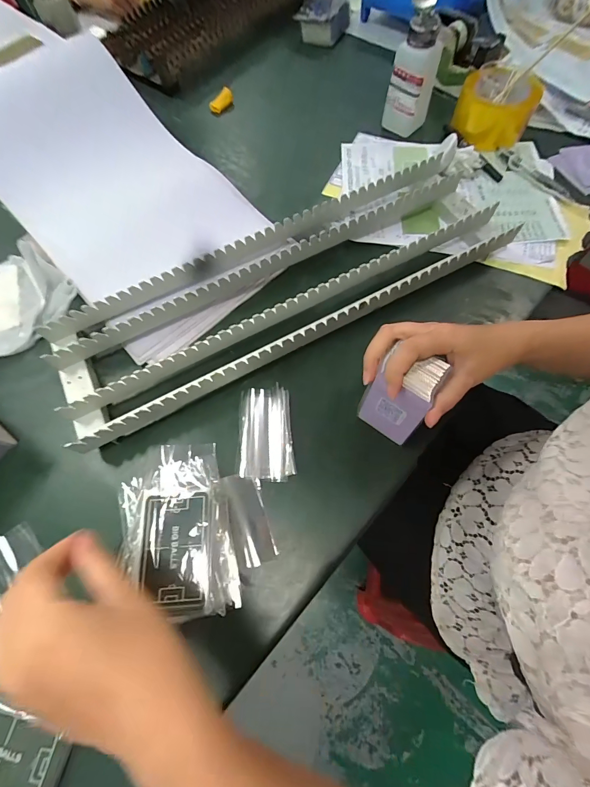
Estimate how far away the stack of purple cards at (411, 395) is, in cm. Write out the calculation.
Endpoints: (439, 357), (390, 440)
Real size ≈ 9.5 cm
Apparent size = √((439 - 390)² + (440 - 357)²) = 96 px
Focal length ≈ 340 px
Distance = focal length · real size / apparent size = 340 · 9.5 / 96 = 33.6 cm
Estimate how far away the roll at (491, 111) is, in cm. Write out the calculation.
Endpoints: (514, 69), (472, 146)
Real size ≈ 13.4 cm
Apparent size = √((514 - 472)² + (146 - 69)²) = 88 px
Distance = focal length · real size / apparent size = 340 · 13.4 / 88 = 51.8 cm
